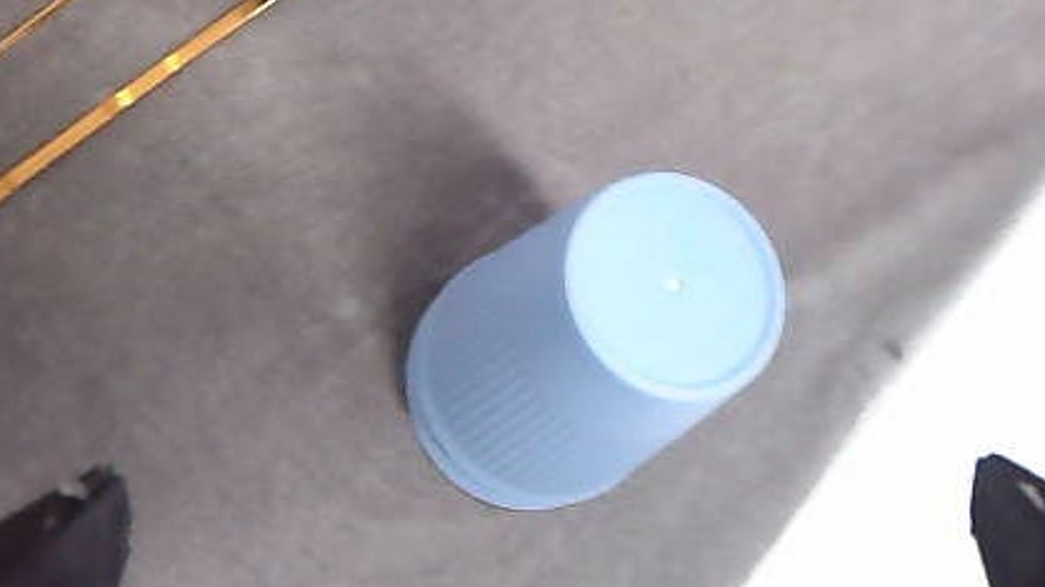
<question>How about the outer cup at pixel 581,345, does it exceed 10 centimetres across? Yes or no?</question>
<answer>no</answer>
